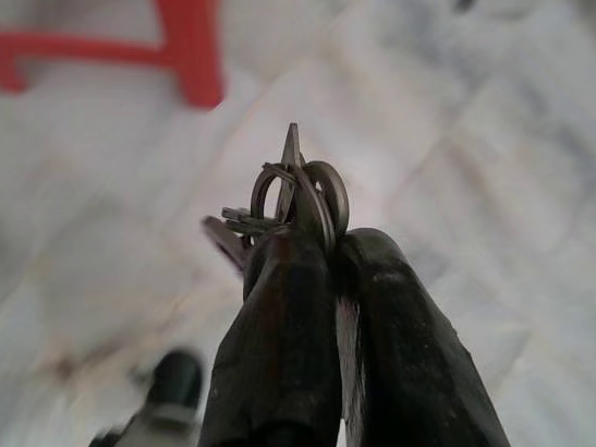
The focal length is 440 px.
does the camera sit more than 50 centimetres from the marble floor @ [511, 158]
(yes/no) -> Yes.
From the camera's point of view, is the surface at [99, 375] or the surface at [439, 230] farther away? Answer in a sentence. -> That would be the surface at [439, 230].
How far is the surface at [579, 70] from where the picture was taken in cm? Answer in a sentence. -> I'd estimate 82.6 centimetres.
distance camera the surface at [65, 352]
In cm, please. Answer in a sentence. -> Its depth is about 57.6 centimetres.
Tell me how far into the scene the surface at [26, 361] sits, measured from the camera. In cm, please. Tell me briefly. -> Roughly 56.6 centimetres.
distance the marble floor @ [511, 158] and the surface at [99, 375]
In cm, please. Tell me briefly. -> Approximately 74.5 centimetres.
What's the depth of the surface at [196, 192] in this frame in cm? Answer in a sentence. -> It's roughly 64.4 centimetres from the lens.
